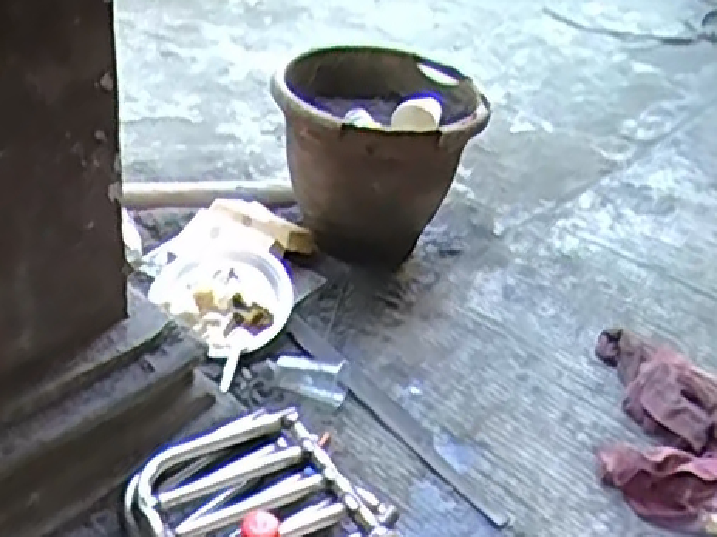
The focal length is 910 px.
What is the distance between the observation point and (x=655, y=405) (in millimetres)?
1306

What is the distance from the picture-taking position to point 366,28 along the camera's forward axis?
8.634 feet

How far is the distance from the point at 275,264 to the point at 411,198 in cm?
24.9

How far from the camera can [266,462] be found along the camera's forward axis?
1141mm

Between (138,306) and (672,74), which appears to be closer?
(138,306)

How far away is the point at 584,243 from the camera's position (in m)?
1.72

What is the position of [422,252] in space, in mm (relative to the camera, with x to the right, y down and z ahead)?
(119, -30, 1694)

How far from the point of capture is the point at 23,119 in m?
0.87

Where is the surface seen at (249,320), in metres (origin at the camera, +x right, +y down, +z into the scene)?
(-0.166, 0.079, 1.382)

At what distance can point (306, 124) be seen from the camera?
56.38 inches

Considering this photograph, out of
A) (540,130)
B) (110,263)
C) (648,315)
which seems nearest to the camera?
(110,263)

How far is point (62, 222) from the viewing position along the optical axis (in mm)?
980

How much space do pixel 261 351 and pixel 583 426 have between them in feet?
1.58

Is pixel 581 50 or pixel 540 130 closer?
pixel 540 130

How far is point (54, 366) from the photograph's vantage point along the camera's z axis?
106.0 centimetres

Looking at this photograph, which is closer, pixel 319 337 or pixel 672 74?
pixel 319 337

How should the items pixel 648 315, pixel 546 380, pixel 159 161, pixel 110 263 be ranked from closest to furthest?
pixel 110 263 < pixel 546 380 < pixel 648 315 < pixel 159 161

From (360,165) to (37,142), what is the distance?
636mm

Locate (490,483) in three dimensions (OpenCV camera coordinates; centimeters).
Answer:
(17.4, 28.5, 121.1)

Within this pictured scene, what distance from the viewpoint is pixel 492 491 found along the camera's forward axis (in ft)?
3.94

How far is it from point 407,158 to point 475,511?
553 mm

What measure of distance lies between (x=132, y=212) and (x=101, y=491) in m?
0.68

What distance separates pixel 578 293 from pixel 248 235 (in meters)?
0.58
